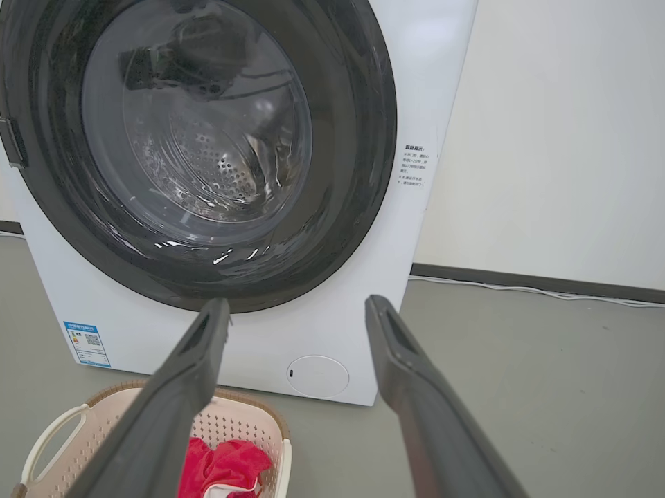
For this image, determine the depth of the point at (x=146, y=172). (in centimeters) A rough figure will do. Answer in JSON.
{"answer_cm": 45}
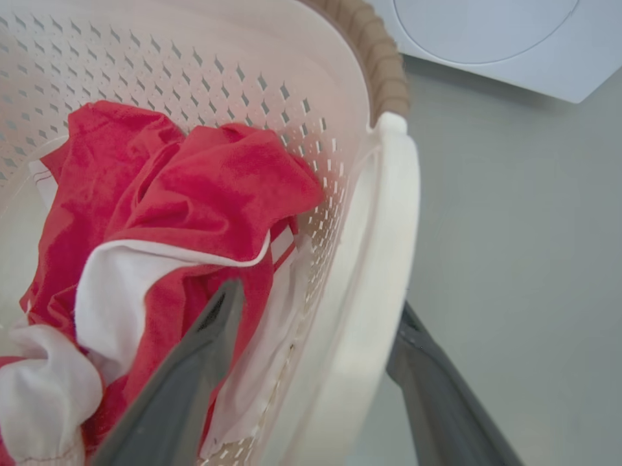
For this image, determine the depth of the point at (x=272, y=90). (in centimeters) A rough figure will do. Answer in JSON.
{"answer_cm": 15}
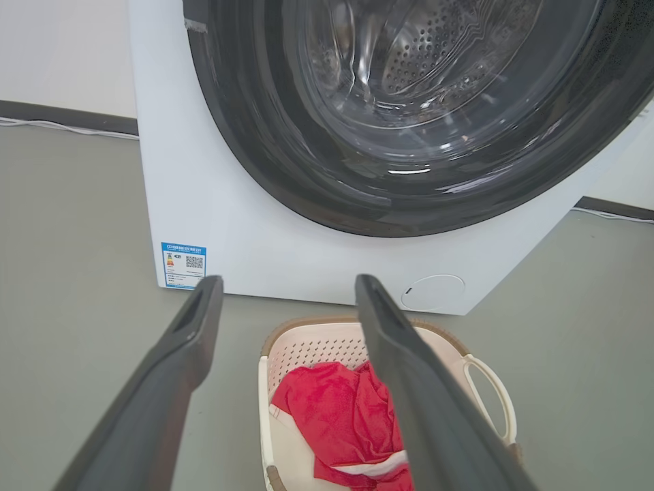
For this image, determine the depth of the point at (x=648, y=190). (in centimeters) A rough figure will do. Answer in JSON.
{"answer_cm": 117}
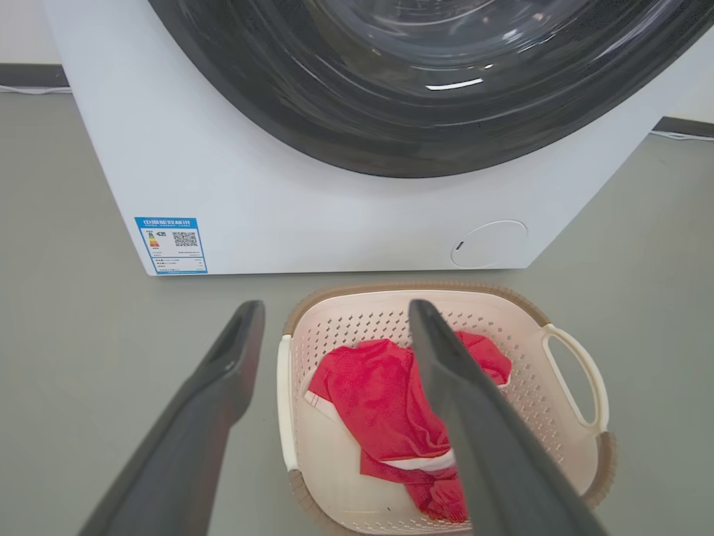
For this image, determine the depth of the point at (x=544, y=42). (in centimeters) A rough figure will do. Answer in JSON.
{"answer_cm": 32}
